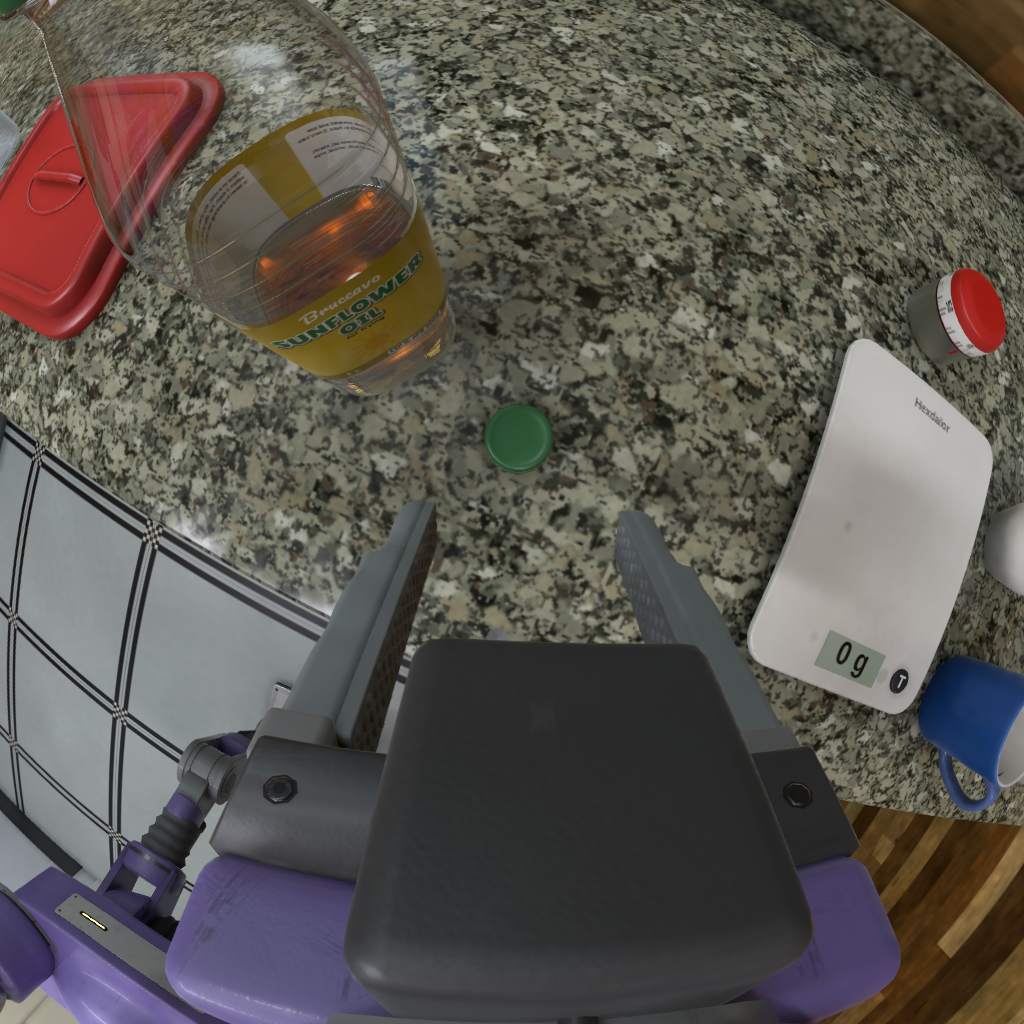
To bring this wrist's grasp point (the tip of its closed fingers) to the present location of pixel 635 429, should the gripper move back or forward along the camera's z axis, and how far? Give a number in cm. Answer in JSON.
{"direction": "forward", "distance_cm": 10.3}

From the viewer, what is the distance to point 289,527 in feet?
0.899

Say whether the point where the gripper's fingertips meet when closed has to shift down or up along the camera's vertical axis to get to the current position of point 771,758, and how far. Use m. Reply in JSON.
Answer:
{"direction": "down", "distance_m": 0.029}

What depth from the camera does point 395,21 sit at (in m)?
0.258

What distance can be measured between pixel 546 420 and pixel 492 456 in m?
0.033

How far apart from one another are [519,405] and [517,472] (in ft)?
0.117

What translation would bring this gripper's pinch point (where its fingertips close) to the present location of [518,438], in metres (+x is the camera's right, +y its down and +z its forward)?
(-0.002, -0.043, 0.086)

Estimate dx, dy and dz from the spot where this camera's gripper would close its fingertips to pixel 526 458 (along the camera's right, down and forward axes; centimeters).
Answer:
(0.2, -3.3, 8.6)

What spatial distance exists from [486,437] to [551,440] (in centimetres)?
3.3

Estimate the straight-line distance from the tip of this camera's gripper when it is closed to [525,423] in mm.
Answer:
100

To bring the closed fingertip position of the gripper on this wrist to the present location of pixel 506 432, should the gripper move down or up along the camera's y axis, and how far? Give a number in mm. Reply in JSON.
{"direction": "up", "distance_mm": 46}

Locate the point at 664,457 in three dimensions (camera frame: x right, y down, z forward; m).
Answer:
(0.086, -0.031, 0.272)

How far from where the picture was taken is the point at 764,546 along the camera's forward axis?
274 millimetres

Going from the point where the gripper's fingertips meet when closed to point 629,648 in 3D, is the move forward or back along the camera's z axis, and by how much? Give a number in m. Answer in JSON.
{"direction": "back", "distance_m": 0.120}

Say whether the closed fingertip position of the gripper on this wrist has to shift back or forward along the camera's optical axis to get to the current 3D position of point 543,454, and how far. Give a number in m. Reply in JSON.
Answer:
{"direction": "forward", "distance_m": 0.086}

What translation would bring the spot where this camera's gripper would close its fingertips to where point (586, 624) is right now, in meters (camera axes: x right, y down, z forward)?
(0.037, 0.058, 0.108)

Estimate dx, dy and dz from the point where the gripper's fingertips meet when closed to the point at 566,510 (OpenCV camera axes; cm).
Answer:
(2.5, -0.6, 10.5)

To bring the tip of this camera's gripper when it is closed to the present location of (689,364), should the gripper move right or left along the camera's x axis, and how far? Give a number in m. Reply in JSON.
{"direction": "right", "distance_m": 0.098}

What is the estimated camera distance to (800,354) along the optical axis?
0.270 m

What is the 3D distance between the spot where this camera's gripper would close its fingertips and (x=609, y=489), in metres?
0.117
